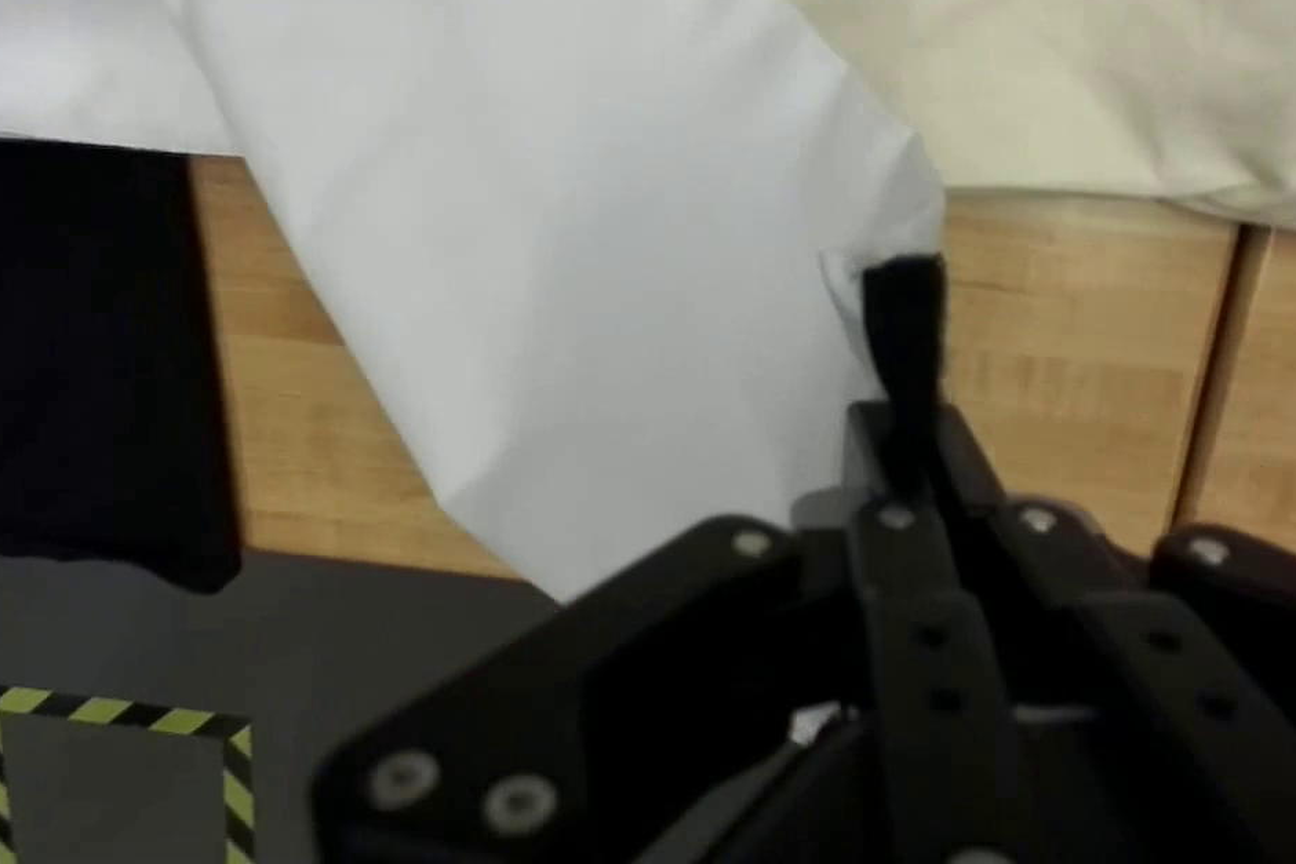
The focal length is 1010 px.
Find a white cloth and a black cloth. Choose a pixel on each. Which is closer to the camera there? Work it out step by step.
White cloth: pixel (593, 218), depth ≈ 18.3 cm
Black cloth: pixel (29, 342), depth ≈ 41.8 cm
Comparison: 18.3 < 41.8
Closer to the camera: white cloth
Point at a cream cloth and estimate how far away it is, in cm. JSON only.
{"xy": [1131, 53], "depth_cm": 35.2}
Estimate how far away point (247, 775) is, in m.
1.578
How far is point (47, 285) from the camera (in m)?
0.410
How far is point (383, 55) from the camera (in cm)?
19.1
